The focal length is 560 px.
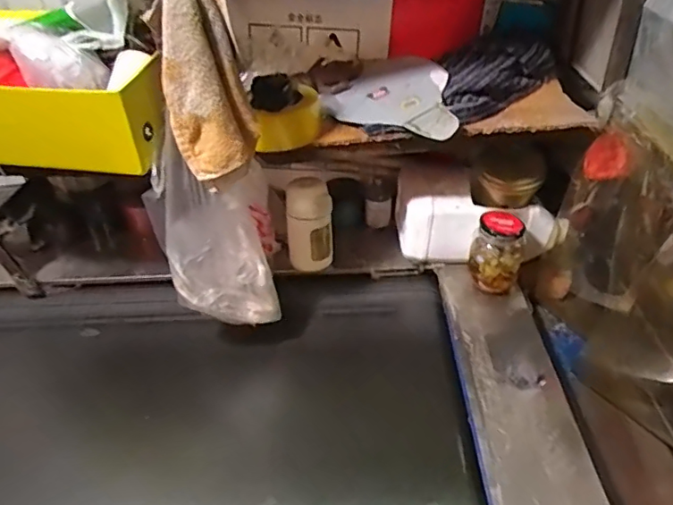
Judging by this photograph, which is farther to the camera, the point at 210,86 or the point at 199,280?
the point at 199,280

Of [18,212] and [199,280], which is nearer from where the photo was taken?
[199,280]

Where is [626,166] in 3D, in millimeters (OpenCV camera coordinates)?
(404, -120, 758)

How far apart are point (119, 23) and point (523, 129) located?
61.8 centimetres

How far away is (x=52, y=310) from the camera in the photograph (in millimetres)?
966

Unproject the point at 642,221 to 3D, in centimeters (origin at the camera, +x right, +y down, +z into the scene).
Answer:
(40.3, -4.1, 71.4)

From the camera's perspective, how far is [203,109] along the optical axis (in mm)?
636

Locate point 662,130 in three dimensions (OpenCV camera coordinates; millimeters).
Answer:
(394, -148, 654)

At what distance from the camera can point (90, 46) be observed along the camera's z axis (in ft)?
2.60

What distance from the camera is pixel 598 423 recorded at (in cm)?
80.4

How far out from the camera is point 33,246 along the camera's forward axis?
105.4 centimetres

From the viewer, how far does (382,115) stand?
0.80 meters

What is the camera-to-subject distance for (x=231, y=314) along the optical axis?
803 millimetres

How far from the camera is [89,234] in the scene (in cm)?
109.0

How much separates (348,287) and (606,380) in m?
0.43

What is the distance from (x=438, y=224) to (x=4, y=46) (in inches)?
26.93

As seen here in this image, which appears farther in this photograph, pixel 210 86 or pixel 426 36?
pixel 426 36

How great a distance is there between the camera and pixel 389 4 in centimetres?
94.0

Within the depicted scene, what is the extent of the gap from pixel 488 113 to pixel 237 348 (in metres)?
0.53

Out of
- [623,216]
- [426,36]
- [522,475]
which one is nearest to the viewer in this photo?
[522,475]

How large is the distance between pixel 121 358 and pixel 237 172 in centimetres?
41.1

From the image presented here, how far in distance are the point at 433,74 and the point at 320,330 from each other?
42.9cm

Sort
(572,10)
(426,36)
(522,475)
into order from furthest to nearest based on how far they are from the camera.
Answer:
(426,36)
(572,10)
(522,475)
